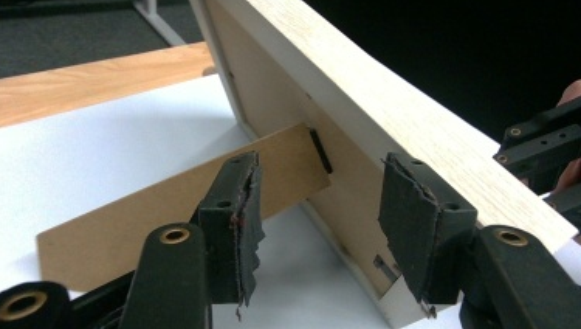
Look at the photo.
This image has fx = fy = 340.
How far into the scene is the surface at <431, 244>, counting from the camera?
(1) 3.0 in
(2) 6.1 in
(1)
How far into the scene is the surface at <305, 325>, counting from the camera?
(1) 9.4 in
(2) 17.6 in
(1)
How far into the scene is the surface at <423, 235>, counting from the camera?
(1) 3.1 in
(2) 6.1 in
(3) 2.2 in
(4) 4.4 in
(1)
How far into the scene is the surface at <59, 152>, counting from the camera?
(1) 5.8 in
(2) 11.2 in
(2)
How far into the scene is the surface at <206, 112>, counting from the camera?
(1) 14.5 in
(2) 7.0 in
(1)
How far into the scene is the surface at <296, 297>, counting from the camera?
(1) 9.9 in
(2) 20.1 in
(1)
